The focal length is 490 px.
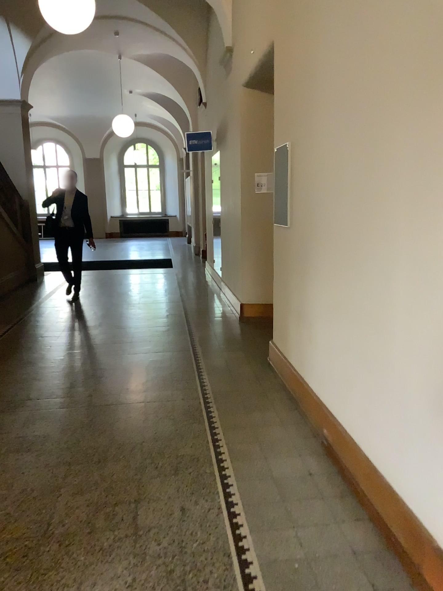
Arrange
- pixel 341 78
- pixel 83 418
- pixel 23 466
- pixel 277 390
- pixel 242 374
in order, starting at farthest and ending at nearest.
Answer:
pixel 242 374 > pixel 277 390 > pixel 83 418 > pixel 23 466 > pixel 341 78

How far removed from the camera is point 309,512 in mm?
2273

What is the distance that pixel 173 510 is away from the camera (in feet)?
7.56

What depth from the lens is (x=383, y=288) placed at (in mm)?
2119

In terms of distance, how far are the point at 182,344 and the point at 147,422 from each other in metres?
1.78

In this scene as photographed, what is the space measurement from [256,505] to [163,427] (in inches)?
39.2

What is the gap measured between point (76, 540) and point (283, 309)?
90.0 inches

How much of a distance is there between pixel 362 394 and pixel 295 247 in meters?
1.37

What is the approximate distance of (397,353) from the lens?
6.62ft

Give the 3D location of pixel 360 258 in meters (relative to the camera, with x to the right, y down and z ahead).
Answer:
(0.67, -0.15, 2.36)

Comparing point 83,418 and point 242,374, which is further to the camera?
point 242,374

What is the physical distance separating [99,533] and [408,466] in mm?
1348

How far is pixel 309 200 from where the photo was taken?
10.3 ft

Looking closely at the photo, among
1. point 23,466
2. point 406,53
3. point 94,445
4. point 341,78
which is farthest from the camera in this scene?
point 94,445

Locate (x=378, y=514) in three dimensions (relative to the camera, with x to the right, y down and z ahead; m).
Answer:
(0.69, 0.99, 2.16)

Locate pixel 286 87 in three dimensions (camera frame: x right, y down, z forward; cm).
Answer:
(48, -147, 359)

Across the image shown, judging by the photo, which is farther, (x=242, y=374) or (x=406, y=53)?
(x=242, y=374)

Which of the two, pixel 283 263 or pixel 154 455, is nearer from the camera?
pixel 154 455

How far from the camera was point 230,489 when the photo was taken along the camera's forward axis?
2.45 meters

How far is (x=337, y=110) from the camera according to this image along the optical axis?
2.56 m

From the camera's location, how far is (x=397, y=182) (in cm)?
195

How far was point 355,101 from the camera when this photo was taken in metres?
2.32

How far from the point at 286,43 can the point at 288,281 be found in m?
1.70
